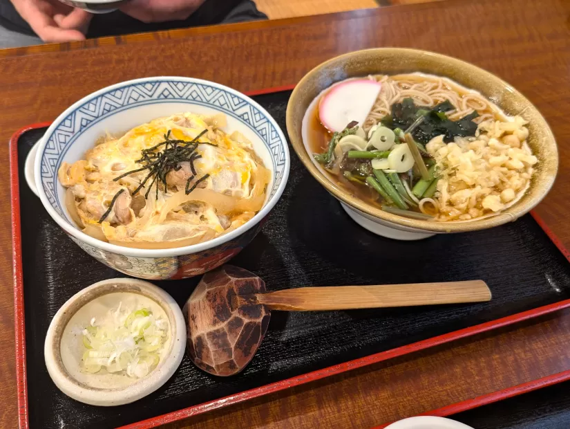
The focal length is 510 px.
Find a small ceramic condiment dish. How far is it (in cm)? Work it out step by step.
Position in the image: (74, 346)
Opposite edges: (50, 376), (177, 304)
Size in the image = √((177 − 50)² + (376 − 304)²) = 146 px
True size ≈ 8.5 cm
Depth = focal length × true size / size in the image = 510 × 8.5 / 146 = 29.7 cm
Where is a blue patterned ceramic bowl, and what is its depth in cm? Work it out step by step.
Position in the image: (134, 114)
Opposite edges: (36, 164), (287, 164)
Size in the image = 287 − 36 = 251 px
True size ≈ 16.6 cm
Depth = focal length × true size / size in the image = 510 × 16.6 / 251 = 33.7 cm
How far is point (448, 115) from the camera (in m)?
0.42
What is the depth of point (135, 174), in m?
0.33
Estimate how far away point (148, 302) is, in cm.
31.6
